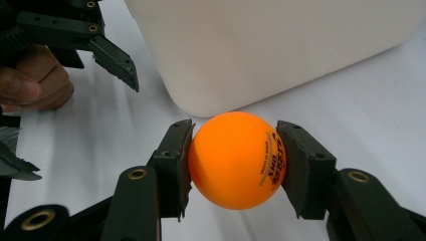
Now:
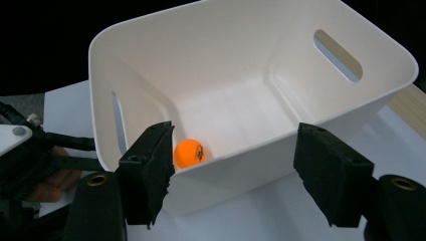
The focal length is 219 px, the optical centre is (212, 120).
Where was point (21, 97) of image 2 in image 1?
hidden
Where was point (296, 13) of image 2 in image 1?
out of view
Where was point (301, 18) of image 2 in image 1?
out of view
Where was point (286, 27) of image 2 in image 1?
out of view
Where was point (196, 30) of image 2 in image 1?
out of view
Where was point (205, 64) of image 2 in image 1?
out of view
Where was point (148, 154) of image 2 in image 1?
on the gripper
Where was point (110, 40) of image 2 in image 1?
out of view
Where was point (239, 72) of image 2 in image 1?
out of view
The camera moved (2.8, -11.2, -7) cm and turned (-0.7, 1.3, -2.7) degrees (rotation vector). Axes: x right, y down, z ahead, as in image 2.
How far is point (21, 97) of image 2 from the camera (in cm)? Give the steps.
In image 1: hidden, so can't triangulate
Estimated depth ≈ 111.7 cm
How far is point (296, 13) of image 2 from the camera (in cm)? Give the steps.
In image 1: out of view, so can't triangulate
Estimated depth ≈ 28.2 cm
